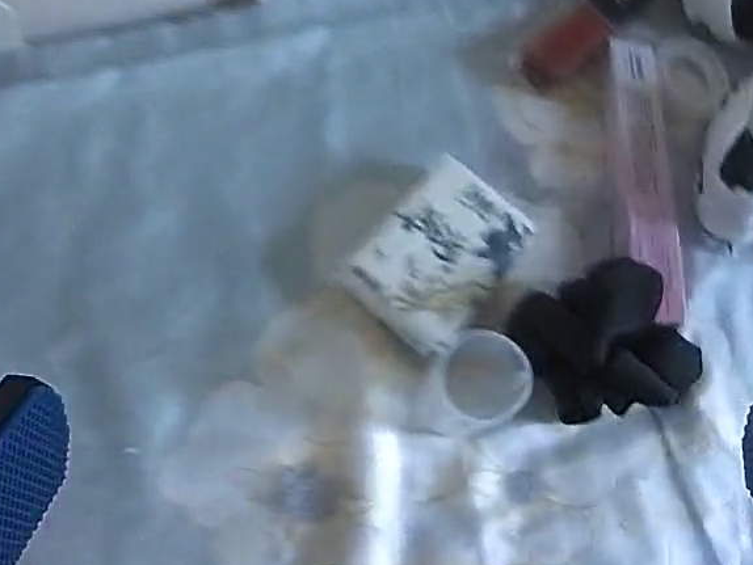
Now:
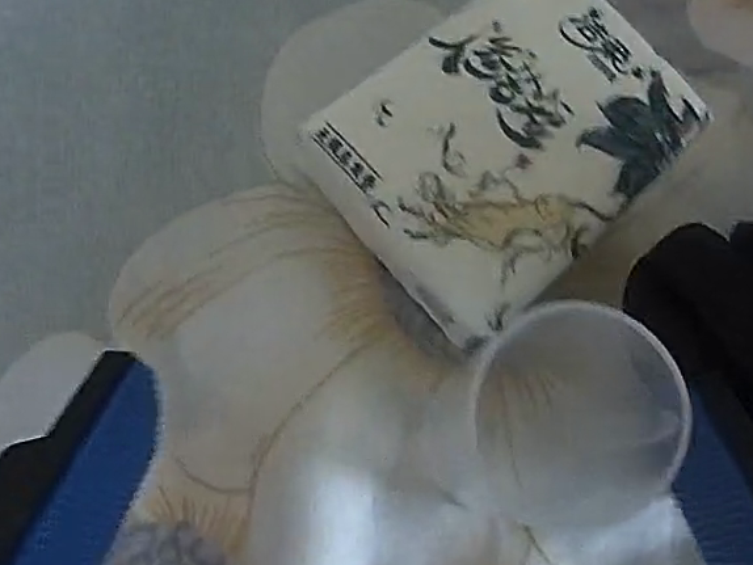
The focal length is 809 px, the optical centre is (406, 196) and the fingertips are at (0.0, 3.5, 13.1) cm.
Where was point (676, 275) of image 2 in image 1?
[528, 315]
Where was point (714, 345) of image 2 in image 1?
[550, 347]
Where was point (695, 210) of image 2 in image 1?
[536, 278]
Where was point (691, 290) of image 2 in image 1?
[536, 322]
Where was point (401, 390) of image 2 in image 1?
[404, 384]
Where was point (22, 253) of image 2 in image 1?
[203, 344]
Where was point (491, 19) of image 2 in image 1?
[423, 198]
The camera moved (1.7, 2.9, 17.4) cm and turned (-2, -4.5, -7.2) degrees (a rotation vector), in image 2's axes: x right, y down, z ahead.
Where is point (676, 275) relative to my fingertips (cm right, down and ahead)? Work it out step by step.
In image 1: (528, 315)
Lens distortion: too large to triangulate
Depth by eye ≈ 13.9 cm
Right of the camera ≈ 4.8 cm
Down from the camera ≈ 1.4 cm
Offset = (right, down, depth) − fingertips = (4.8, 1.4, 13.9) − (0.0, 3.5, 13.1) = (4.8, -2.1, 0.8) cm
Between the fingers? maybe
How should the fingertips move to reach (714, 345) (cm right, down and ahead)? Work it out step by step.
In image 1: (550, 347)
Lens distortion: too large to triangulate
Depth by eye ≈ 13.1 cm
Right of the camera ≈ 5.3 cm
Down from the camera ≈ 2.6 cm
Offset = (right, down, depth) − fingertips = (5.3, 2.6, 13.1) − (0.0, 3.5, 13.1) = (5.3, -0.9, 0.0) cm
Between the fingers? no
